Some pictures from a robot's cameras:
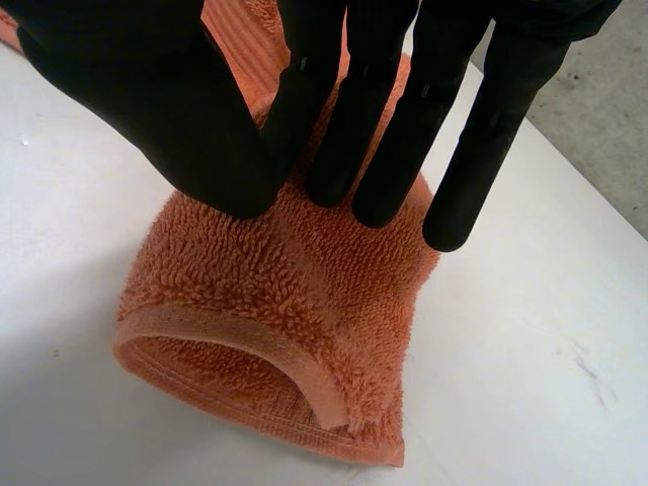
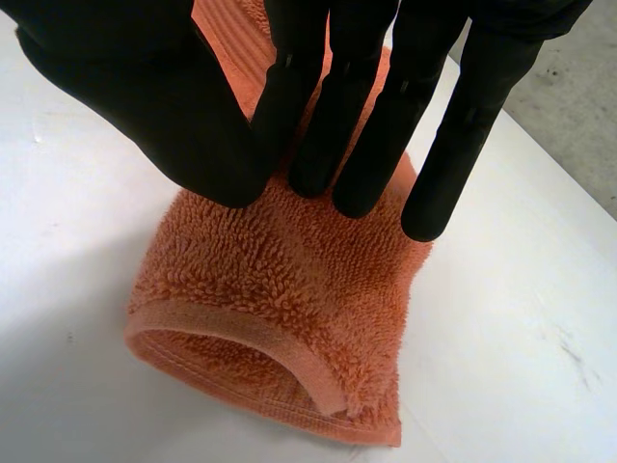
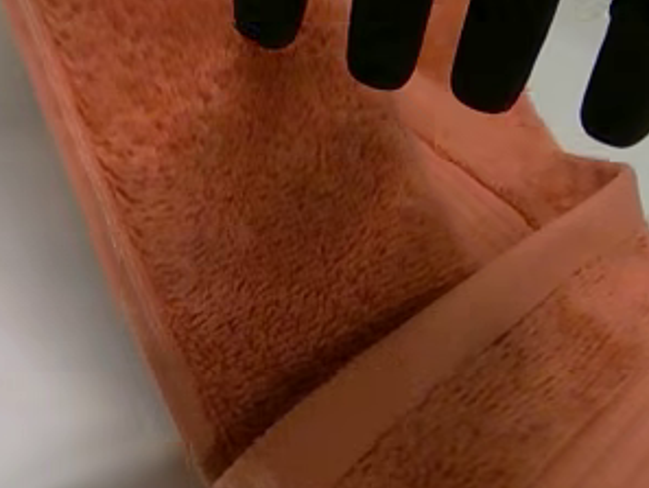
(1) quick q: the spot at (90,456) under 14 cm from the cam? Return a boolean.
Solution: False
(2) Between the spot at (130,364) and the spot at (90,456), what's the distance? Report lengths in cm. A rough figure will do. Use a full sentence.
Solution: The spot at (90,456) lies at a distance from the spot at (130,364) of about 3 cm.
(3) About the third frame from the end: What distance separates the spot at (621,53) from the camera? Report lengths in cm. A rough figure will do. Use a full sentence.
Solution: Looking through the camera, the spot at (621,53) is about 49 cm away.
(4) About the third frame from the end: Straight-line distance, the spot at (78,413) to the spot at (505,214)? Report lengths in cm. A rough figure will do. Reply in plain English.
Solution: Straight-line distance, the spot at (78,413) to the spot at (505,214): 33 cm.
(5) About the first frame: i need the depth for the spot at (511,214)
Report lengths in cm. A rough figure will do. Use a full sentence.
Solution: The photo places the spot at (511,214) at a depth of 35 cm.
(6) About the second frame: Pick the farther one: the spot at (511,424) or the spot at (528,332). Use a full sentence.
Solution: Ranking the spot at (511,424) and the spot at (528,332) by depth, the farther comes out as the spot at (528,332).
